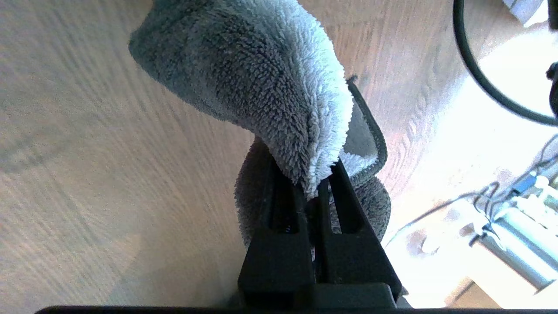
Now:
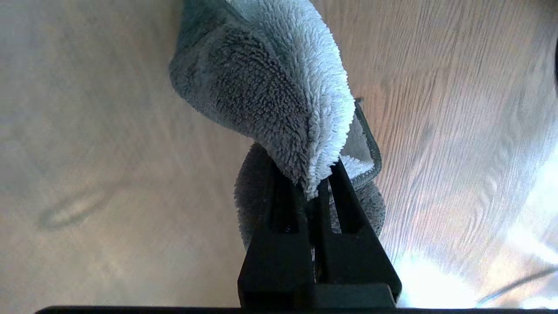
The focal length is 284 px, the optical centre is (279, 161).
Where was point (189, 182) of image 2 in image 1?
[154, 115]
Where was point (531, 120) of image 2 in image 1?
[443, 73]
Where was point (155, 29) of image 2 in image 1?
out of view
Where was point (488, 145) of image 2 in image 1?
[410, 93]
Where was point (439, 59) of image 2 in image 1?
[376, 11]
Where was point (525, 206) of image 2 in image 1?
[435, 148]
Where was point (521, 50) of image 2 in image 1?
[438, 10]
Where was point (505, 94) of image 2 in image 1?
[425, 48]
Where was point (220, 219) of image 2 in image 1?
[184, 153]
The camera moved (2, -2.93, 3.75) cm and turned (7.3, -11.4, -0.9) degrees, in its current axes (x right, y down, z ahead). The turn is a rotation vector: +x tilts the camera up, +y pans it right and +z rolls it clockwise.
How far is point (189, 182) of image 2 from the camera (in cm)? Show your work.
Same point in image 1: (154, 115)
Lens distortion: small
Without the rotation = (154, 115) rotated by (-7.3, 11.4, 0.9) degrees = (218, 152)
Parallax in y = 152 - 182 = -30 px
Pixels from centre = 152 - 161 = -9 px
Depth = (focal length * move down - pixels from centre * move ahead) / parallax = (284 * (-2.93) - (-9) * 3.75) / (-30) = (-832.12 - (-33.75)) / (-30) = -798.37 / (-30) = 26.6 cm
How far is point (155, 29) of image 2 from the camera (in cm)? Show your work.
Same point in image 1: out of view, so can't triangulate
Depth by eye ~ 20.0 cm
